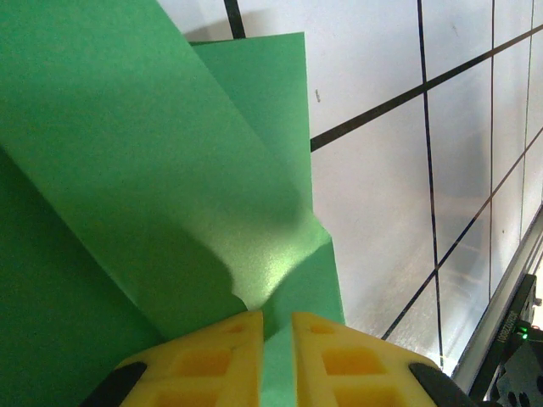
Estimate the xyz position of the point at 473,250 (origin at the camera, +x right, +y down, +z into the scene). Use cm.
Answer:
(14.4, 3.2, 23.5)

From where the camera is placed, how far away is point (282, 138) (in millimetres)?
88

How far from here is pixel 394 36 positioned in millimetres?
129

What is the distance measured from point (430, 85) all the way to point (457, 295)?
0.474 ft

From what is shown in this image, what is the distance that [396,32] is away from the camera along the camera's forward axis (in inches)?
5.09

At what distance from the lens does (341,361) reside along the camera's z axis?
0.238ft

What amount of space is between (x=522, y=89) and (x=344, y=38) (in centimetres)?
24.7

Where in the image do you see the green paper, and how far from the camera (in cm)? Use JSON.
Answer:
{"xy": [127, 169], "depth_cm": 6.0}

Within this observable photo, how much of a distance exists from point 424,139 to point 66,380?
0.160 metres

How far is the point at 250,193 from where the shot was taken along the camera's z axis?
3.13 inches

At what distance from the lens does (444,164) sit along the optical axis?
0.179m

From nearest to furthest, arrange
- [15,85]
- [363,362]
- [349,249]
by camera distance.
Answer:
[15,85], [363,362], [349,249]

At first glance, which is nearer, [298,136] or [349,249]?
[298,136]

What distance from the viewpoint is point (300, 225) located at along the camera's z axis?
0.093 metres

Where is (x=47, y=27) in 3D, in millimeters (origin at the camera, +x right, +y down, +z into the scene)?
(-33, -27, 50)

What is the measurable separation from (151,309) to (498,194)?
0.284 m

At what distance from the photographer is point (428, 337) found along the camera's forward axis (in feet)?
0.641

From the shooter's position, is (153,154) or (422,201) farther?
(422,201)
